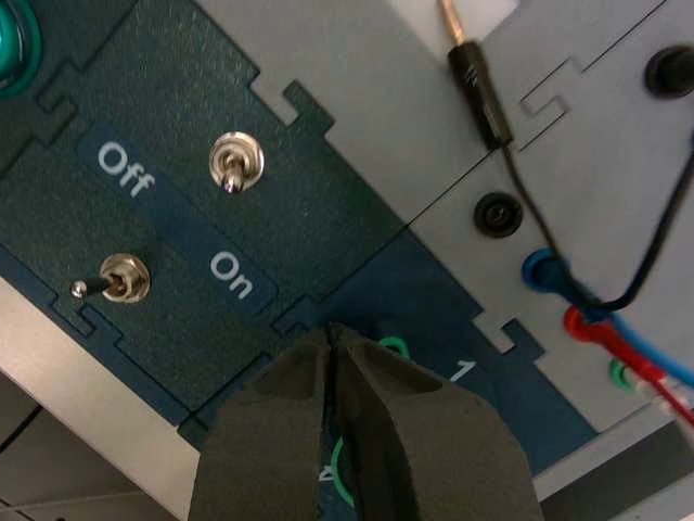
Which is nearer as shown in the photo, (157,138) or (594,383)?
(157,138)

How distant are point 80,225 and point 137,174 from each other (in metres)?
0.026

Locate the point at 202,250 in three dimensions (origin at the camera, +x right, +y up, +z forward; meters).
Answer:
(-0.046, 0.003, 0.142)

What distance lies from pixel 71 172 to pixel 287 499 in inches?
4.69

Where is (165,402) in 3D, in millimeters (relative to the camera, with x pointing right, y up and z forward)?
(-65, -50, 158)

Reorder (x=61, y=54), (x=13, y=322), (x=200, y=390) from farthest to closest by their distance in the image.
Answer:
(x=13, y=322), (x=200, y=390), (x=61, y=54)

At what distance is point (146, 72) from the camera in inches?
5.00

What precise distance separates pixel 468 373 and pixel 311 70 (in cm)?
10.7

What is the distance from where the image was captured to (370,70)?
0.424ft

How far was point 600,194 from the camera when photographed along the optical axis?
0.140m

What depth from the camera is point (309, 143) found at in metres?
0.134

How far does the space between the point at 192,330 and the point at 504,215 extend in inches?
4.13

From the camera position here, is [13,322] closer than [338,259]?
No

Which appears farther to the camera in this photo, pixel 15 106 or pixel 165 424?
pixel 165 424

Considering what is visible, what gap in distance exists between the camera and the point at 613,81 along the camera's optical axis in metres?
0.132

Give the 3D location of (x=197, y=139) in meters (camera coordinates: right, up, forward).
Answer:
(-0.044, 0.036, 0.133)

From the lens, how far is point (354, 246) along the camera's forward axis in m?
0.143

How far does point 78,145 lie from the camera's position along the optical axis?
0.132 meters

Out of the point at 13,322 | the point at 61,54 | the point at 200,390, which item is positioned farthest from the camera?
the point at 13,322

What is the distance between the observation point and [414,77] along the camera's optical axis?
0.130 m

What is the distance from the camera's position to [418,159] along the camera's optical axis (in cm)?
13.6

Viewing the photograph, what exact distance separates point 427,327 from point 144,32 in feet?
0.401

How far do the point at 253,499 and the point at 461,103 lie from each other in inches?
4.43
